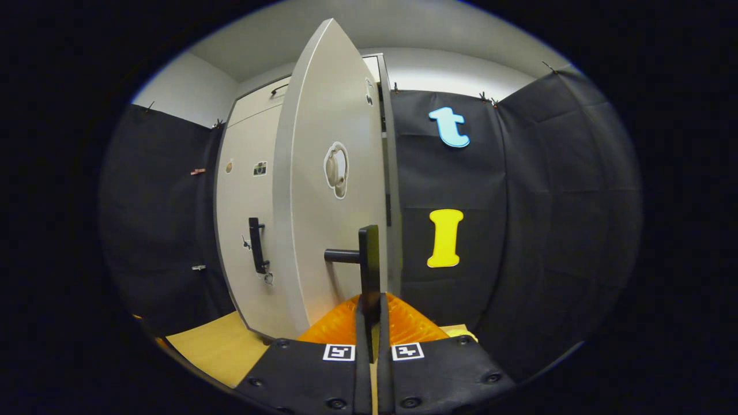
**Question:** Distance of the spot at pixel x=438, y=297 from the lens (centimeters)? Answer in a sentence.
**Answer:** The spot at pixel x=438, y=297 has a depth from the camera of 78.2 cm.

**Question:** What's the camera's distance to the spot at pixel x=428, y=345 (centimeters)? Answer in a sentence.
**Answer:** Relative to the camera, the spot at pixel x=428, y=345 sits at a depth of 6.2 cm.

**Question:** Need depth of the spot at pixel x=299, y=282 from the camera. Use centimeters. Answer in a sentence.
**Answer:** The distance between the lens and the spot at pixel x=299, y=282 is 11.5 cm.

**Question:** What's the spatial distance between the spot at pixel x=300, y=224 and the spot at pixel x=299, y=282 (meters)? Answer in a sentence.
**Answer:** In the real scene, the spot at pixel x=300, y=224 and the spot at pixel x=299, y=282 are separated by 0.047 m, point to point.

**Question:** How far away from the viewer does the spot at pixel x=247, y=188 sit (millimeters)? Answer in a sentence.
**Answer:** The distance between the lens and the spot at pixel x=247, y=188 is 384 mm.

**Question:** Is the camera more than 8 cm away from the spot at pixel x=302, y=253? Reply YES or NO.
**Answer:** YES

